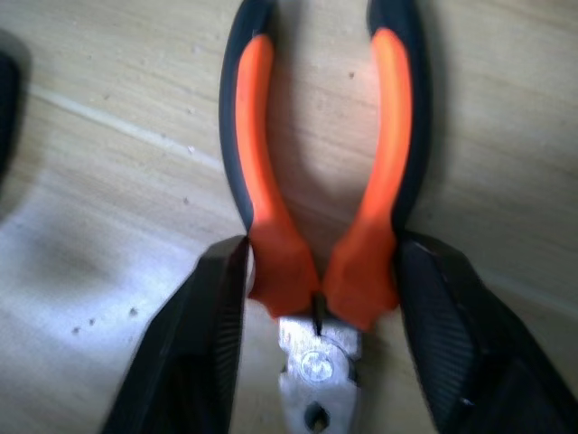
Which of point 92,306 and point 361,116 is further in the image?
point 92,306

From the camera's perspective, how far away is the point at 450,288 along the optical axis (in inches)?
2.66

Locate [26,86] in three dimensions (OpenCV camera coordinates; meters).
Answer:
(-0.091, -0.046, 0.125)

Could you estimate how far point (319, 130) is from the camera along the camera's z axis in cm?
10.4

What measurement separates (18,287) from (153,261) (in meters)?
0.06

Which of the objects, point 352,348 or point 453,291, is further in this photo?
point 352,348

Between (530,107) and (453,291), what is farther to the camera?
(530,107)

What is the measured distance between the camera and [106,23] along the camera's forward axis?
118 millimetres

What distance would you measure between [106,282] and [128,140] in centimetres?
5.0

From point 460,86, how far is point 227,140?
0.07 m

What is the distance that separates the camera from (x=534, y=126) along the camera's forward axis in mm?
94

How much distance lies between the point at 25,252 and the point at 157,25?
0.09 metres

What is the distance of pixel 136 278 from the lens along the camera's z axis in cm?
12.1

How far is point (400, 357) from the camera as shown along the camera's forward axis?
0.326 feet

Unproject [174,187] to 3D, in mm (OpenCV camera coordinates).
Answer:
(-36, -9, 116)

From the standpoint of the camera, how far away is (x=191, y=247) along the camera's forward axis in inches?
4.55

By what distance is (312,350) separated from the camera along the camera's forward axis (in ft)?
0.31

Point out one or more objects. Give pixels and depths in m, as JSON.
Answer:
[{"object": "orange-and-black pliers", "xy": [280, 258], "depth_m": 0.094}]
